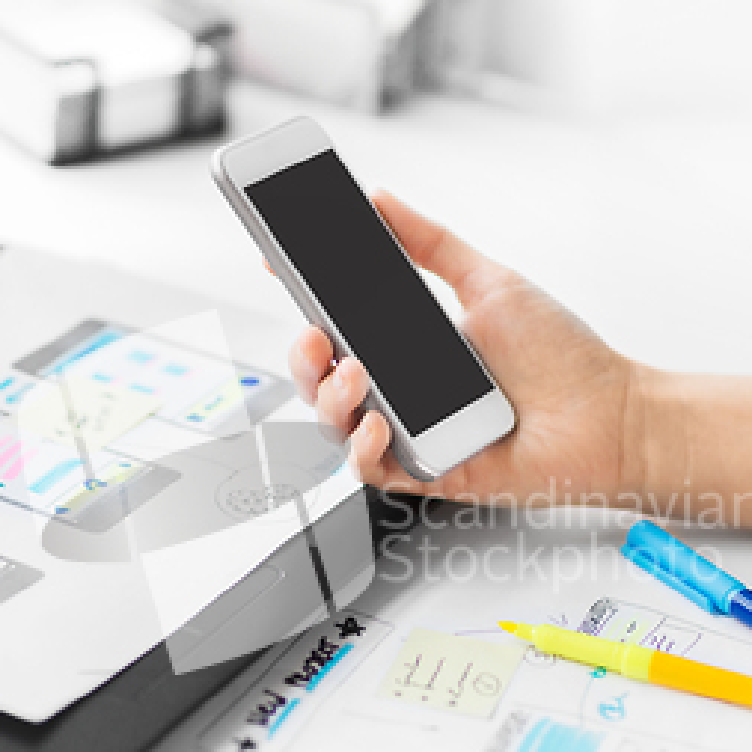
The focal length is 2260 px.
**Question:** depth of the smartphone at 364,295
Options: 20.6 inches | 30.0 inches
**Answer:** 30.0 inches

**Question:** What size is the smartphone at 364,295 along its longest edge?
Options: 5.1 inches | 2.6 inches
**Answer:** 5.1 inches

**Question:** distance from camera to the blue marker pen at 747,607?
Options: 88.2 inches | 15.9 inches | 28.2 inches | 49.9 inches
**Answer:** 28.2 inches

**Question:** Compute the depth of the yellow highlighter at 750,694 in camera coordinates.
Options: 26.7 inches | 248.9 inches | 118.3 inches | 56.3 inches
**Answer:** 26.7 inches

